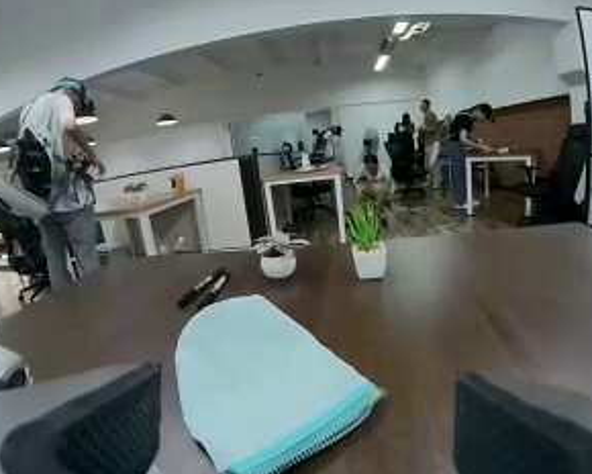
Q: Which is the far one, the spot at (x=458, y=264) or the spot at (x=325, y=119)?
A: spot at (x=325, y=119)
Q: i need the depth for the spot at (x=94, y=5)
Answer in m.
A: 2.50
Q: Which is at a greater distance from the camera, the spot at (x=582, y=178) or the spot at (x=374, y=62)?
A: spot at (x=374, y=62)
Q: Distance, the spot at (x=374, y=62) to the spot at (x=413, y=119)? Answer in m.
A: 1.19
